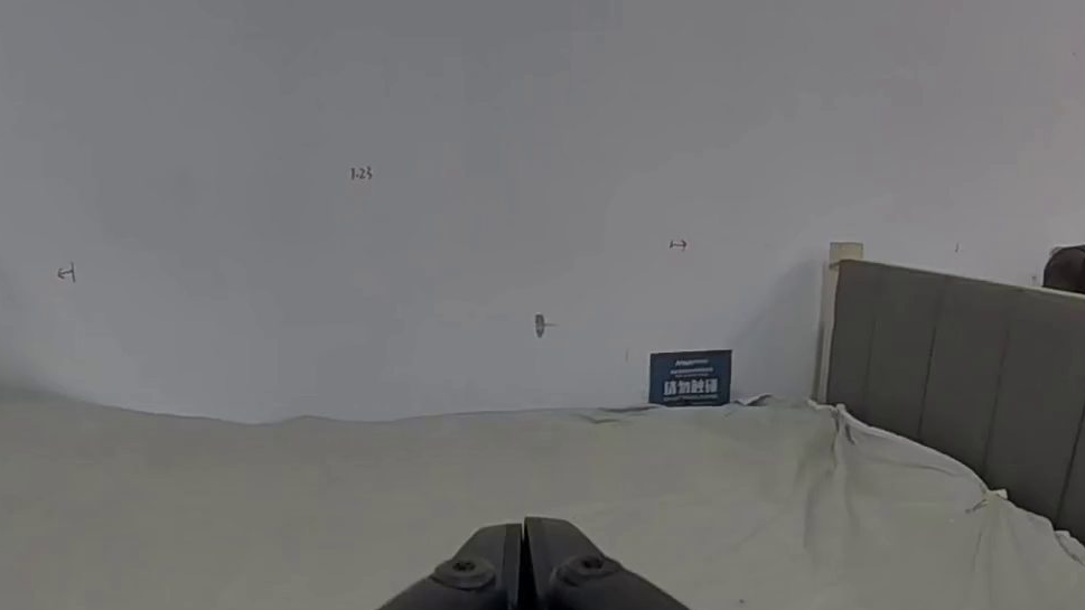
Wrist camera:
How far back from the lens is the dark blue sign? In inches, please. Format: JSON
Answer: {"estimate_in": 49.5}
